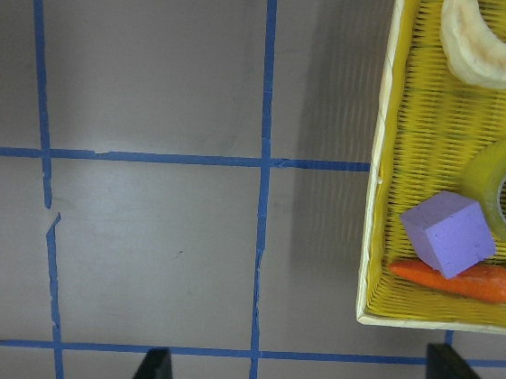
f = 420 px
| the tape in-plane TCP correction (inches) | right by 8 and up by 2 |
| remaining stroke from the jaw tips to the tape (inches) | 11 |
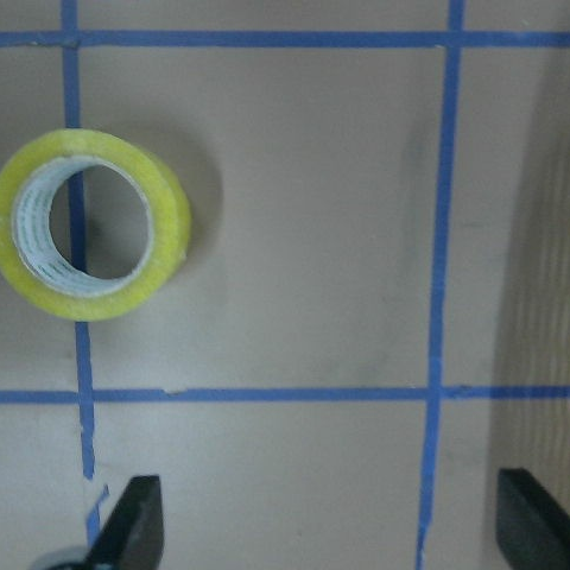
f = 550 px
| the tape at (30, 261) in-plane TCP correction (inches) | left by 6 and up by 2 |
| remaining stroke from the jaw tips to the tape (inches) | 7 |
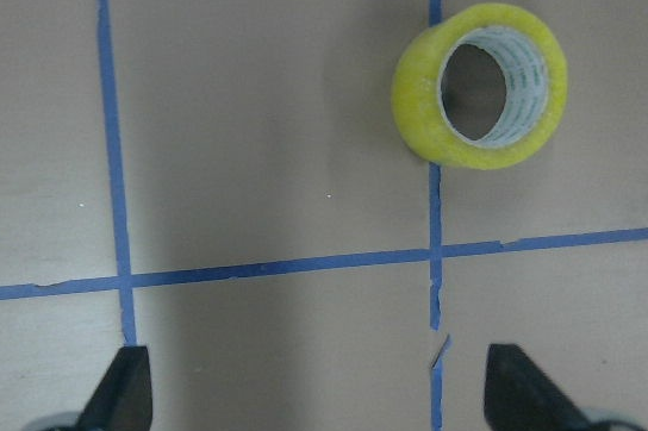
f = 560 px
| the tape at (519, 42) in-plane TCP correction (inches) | right by 6 and up by 5 |
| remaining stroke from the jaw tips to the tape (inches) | 10 |
